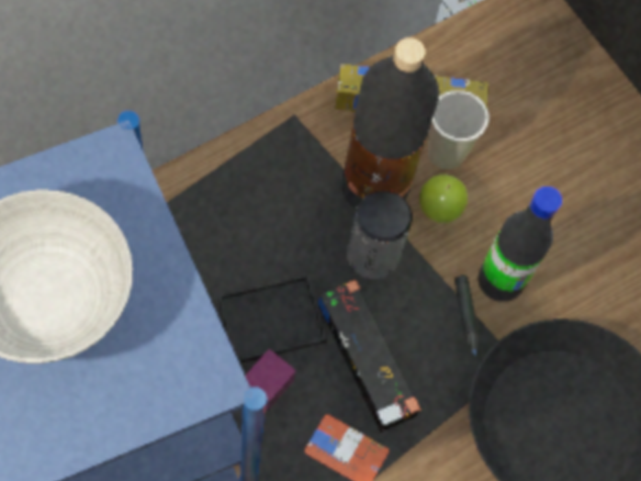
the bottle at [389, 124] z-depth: 1.3 meters
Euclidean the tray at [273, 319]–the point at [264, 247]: 0.1 meters
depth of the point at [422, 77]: 1.3 meters
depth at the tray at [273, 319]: 1.4 meters
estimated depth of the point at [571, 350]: 1.4 meters
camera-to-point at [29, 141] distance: 1.6 meters
